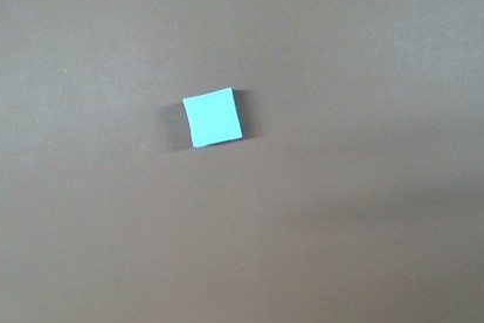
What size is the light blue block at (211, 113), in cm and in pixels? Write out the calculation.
Real span ≈ 5.7 cm
Edges: (207, 94), (218, 142)
Span in the image = √((218 − 207)² + (142 − 94)²) = 49 px
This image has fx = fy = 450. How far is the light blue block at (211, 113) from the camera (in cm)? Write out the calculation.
Depth = focal length × real span / span in the image = 450 × 5.7 / 49 = 52.3 cm
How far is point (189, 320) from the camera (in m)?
0.649
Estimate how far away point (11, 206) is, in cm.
61.5
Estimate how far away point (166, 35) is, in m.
0.568
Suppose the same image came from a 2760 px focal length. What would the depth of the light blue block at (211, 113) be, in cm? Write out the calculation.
Depth = focal length × real span / span in the image = 2760 × 5.7 / 49 = 321.1 cm
